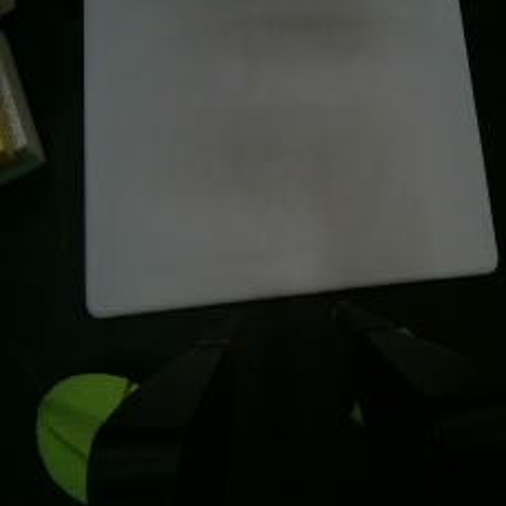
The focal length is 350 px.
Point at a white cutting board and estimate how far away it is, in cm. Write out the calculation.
Position in the image: (244, 142)
Edges: (87, 150), (480, 150)
Size in pixels = 480 - 87 = 393 px
Real size ≈ 26.7 cm
Depth = focal length * real size / size in pixels = 350 * 26.7 / 393 = 23.8 cm
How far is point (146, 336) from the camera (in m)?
0.21
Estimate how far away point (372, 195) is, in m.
0.23
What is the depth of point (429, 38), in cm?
24.9
